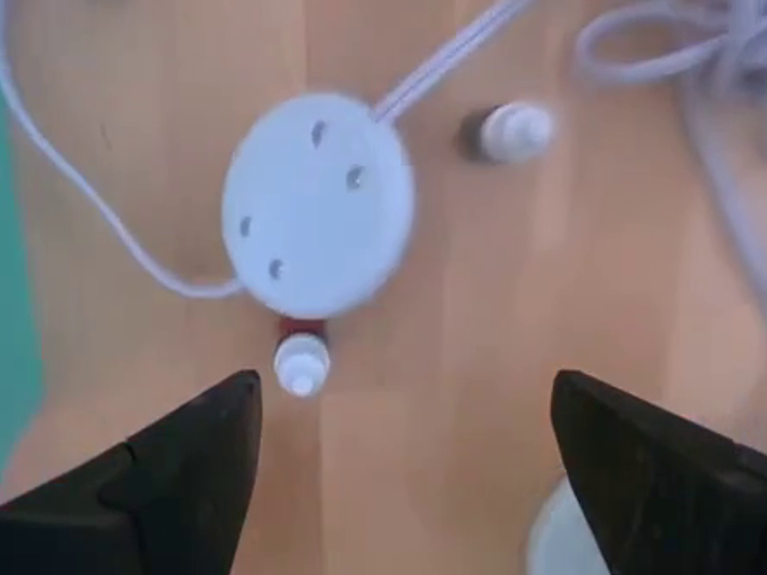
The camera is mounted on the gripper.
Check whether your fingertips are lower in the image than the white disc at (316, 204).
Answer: yes
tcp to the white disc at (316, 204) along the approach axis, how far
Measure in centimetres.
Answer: 7.1 centimetres
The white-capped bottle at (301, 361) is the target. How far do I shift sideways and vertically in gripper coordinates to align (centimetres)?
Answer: 2.5 centimetres left, 2.2 centimetres down
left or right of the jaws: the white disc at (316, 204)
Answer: left
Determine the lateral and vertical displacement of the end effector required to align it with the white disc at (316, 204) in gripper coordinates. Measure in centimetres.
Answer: 1.9 centimetres left, 2.7 centimetres up
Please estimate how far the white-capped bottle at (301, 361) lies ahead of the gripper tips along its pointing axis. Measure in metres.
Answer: 0.065 metres
